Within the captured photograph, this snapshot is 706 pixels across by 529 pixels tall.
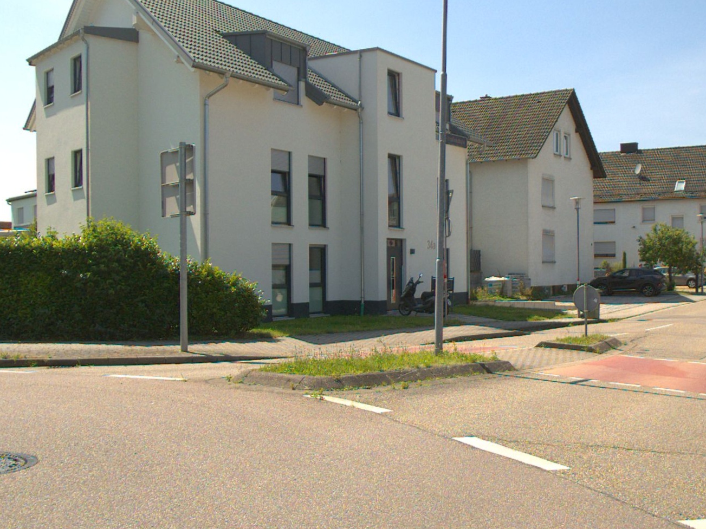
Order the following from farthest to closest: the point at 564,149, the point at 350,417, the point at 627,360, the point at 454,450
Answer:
the point at 564,149, the point at 627,360, the point at 350,417, the point at 454,450

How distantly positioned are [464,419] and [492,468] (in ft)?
7.33

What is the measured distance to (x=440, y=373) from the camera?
13.1m

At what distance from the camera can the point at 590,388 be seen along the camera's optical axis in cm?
1237

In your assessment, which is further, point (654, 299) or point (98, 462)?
point (654, 299)

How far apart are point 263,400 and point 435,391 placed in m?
2.40

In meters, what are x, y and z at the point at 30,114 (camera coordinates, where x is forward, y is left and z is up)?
(33.85, 12.18, 5.40)

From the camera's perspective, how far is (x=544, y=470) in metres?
6.90

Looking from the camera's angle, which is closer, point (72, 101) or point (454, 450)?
point (454, 450)

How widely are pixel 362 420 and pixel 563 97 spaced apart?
136ft

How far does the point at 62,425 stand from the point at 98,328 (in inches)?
433

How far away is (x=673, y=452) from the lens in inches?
304

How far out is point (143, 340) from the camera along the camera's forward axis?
19.4m

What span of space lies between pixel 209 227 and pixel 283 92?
4743mm

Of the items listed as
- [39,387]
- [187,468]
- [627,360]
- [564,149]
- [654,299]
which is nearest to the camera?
[187,468]

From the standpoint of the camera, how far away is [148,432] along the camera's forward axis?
319 inches

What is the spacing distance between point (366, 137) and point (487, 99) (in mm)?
22979

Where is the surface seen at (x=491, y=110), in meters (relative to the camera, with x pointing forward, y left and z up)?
(49.55, -7.87, 8.38)

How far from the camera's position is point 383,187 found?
2972 cm

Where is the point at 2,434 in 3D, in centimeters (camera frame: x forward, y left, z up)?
(784, 306, -142)

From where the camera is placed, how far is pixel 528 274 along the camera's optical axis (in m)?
44.1

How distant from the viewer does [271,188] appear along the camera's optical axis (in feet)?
89.0
